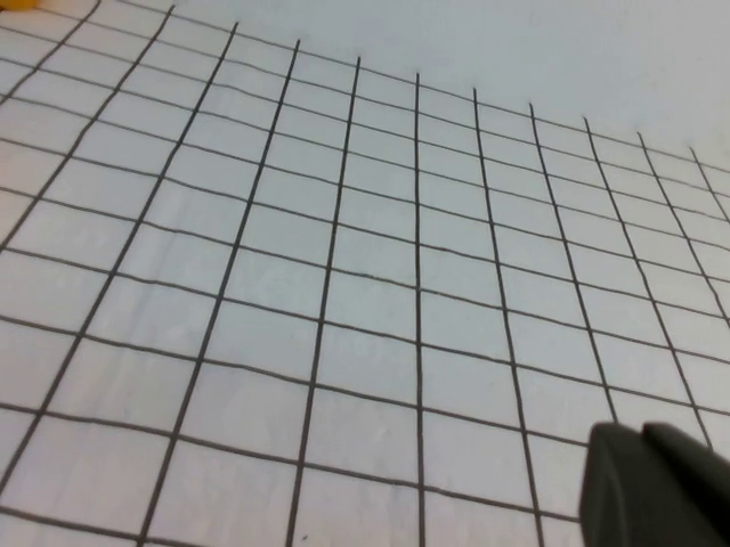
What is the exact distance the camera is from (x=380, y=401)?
32.5cm

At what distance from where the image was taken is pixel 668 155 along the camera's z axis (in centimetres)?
58.4

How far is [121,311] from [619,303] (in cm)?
29.1

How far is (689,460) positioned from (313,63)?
49.0 centimetres

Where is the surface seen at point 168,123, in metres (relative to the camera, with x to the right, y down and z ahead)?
(-0.118, -0.099, 0.435)

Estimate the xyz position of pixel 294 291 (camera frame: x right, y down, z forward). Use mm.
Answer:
(-32, 5, 361)

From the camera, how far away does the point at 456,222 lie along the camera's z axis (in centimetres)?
44.2

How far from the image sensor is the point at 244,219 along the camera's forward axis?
39.1 centimetres

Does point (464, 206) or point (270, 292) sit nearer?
point (270, 292)

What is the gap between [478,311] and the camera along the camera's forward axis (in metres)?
0.387

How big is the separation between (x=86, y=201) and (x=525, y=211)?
0.278 m

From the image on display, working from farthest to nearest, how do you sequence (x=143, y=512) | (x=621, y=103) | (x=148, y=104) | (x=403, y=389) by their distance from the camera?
(x=621, y=103), (x=148, y=104), (x=403, y=389), (x=143, y=512)

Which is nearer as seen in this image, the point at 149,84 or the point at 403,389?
the point at 403,389

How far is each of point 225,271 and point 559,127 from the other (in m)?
0.340

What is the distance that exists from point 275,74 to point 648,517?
0.476 meters

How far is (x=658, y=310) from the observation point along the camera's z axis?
43.3cm

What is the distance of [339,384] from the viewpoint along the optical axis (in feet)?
1.070

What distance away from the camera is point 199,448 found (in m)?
0.284

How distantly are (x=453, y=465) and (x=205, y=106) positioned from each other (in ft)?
0.936

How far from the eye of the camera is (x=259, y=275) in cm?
36.2

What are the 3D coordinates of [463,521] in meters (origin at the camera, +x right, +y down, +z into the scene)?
(0.046, 0.102, 0.294)

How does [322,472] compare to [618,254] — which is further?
[618,254]

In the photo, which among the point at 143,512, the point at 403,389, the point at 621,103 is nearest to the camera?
the point at 143,512
